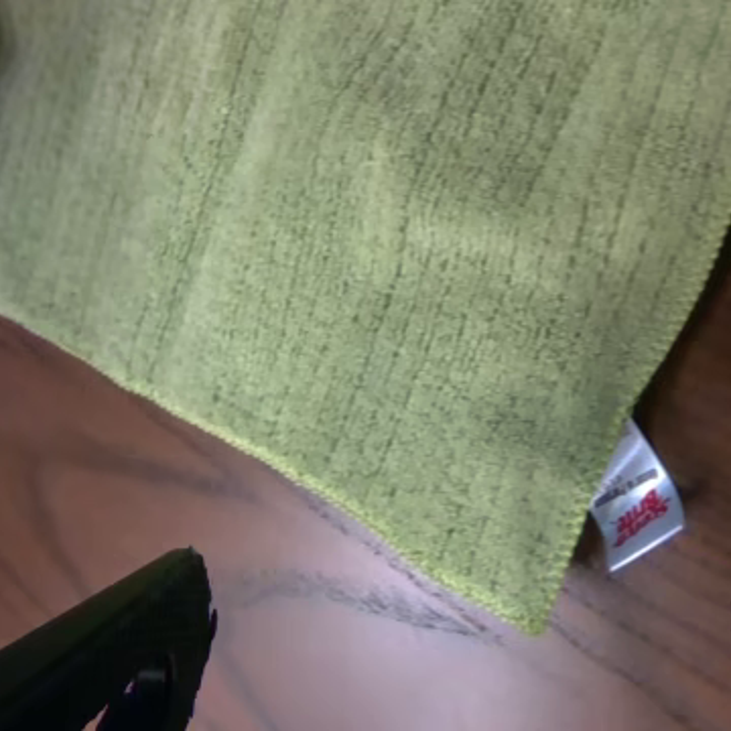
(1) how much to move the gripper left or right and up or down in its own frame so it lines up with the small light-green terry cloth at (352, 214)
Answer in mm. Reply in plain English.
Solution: To line the gripper up with the small light-green terry cloth at (352, 214) in its own frame, it should move 32 mm to the left and 32 mm up.
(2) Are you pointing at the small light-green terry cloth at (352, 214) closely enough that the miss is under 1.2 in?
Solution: nope
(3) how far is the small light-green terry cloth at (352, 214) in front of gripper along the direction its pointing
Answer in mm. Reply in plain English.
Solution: Along the tool axis, the small light-green terry cloth at (352, 214) sits beyond the tool tip by 112 mm.
